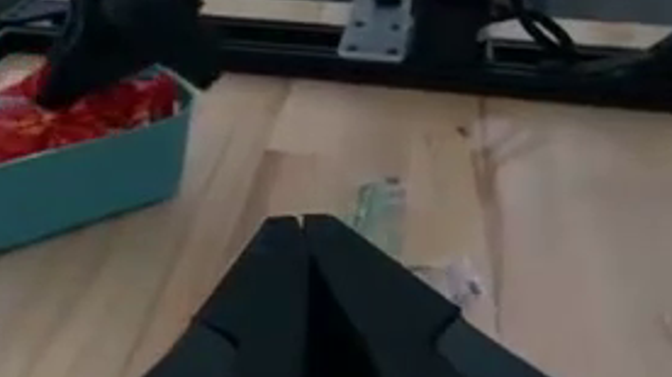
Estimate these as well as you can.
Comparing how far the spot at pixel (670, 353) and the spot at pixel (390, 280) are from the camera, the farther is the spot at pixel (670, 353).
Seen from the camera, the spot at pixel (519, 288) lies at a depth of 421mm.
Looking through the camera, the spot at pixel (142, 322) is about 376mm away.
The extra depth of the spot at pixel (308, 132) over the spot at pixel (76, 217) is 122mm.
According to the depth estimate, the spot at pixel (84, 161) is 407mm from the camera.
